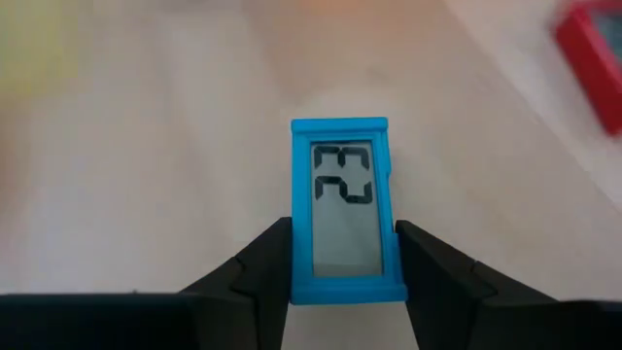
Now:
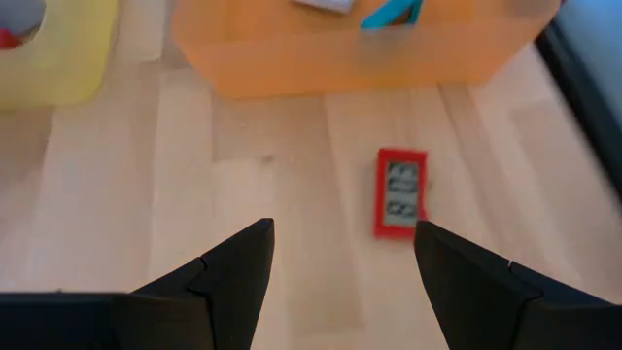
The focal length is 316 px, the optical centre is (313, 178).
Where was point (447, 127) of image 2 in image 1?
out of view
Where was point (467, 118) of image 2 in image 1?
out of view
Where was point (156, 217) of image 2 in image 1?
[221, 215]
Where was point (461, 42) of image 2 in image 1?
out of view
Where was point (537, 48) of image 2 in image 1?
out of view
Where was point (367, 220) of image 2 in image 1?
[578, 115]
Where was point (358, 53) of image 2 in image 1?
out of view
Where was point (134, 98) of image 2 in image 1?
[116, 53]
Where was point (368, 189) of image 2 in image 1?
[552, 70]
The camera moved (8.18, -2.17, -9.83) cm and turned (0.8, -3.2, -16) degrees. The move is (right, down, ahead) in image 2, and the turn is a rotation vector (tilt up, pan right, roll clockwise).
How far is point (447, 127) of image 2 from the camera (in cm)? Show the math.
Same point in image 1: out of view, so can't triangulate
Depth by eye ≈ 24.5 cm
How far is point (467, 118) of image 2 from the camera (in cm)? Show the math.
Same point in image 1: out of view, so can't triangulate
Depth by eye ≈ 24.8 cm
